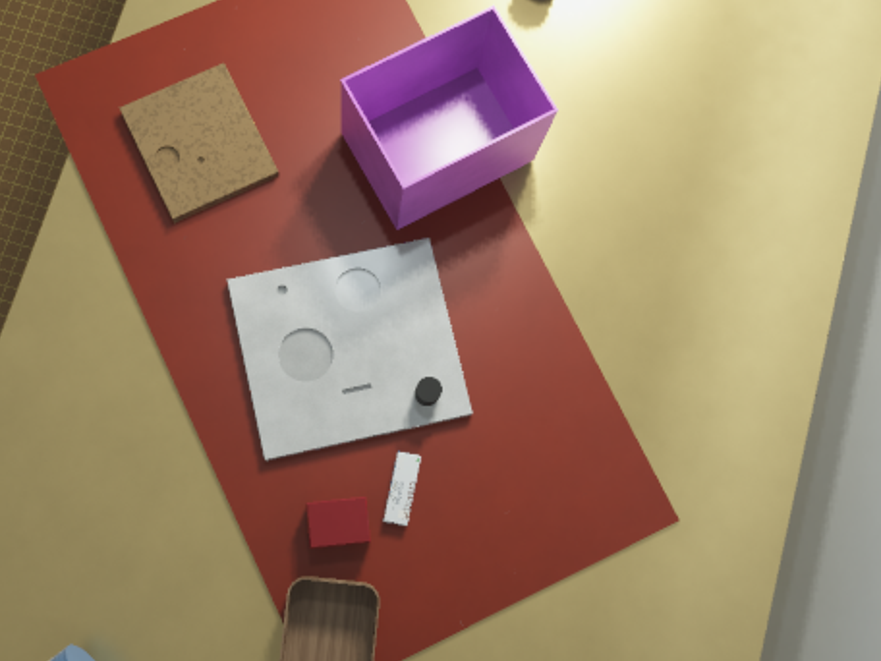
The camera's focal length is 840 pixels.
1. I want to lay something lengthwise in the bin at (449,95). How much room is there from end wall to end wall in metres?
0.141
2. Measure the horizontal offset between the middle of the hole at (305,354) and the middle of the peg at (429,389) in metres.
0.112
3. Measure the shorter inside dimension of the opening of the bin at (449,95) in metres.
0.102
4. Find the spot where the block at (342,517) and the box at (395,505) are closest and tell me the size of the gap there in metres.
0.013
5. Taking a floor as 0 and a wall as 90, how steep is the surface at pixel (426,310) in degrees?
0
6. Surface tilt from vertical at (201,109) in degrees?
90
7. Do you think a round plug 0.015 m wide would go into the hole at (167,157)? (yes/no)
Yes
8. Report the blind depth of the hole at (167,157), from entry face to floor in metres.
0.003
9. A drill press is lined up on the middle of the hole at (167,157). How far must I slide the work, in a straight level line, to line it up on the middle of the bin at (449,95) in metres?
0.248
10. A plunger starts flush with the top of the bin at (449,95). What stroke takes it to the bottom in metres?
0.088
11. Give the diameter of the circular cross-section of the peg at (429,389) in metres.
0.022
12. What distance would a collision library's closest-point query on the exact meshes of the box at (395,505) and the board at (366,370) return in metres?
0.018
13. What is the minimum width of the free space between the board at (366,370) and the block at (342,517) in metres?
0.044
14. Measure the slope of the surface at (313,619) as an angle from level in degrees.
0
